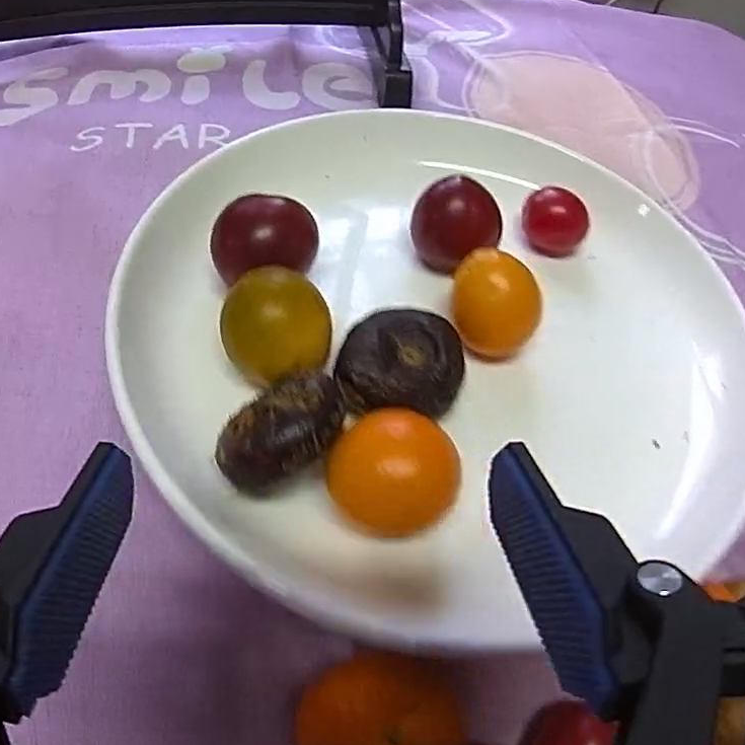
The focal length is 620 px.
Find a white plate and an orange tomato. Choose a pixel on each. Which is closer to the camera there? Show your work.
White plate: at (643, 461), depth: about 20.2 cm
Orange tomato: at (393, 471), depth: about 16.2 cm
Comparison: 16.2 < 20.2
Closer to the camera: orange tomato
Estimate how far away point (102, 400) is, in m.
0.218
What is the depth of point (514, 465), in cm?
10.5
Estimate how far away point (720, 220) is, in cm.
30.5
